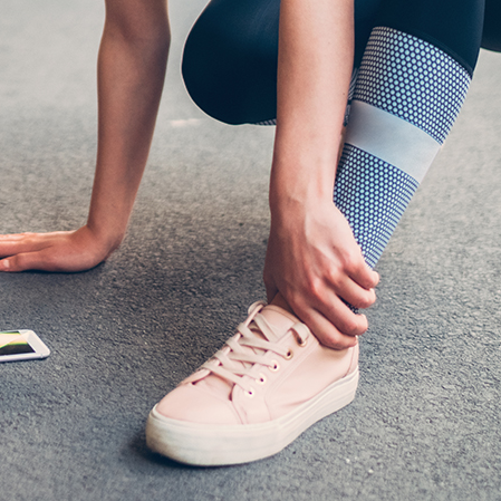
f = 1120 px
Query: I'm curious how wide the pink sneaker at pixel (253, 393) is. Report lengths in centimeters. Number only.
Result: 10.9
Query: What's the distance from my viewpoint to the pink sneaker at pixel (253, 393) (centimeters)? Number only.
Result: 101.5
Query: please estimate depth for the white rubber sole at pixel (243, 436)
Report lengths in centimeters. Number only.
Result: 99.4
